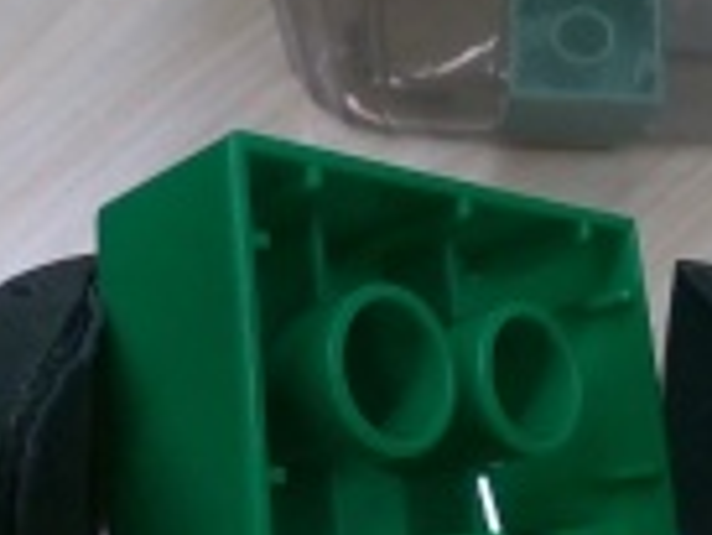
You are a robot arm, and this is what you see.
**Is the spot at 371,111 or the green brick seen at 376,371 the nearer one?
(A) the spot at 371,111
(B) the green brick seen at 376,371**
(B)

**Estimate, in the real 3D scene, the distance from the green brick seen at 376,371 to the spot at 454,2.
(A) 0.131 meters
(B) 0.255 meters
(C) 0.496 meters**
(A)

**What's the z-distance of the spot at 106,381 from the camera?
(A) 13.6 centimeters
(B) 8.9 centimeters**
(B)

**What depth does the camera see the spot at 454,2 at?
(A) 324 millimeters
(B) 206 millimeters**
(B)

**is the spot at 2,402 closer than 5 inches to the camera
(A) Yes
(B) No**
(A)

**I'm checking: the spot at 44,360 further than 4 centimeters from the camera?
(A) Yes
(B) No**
(A)

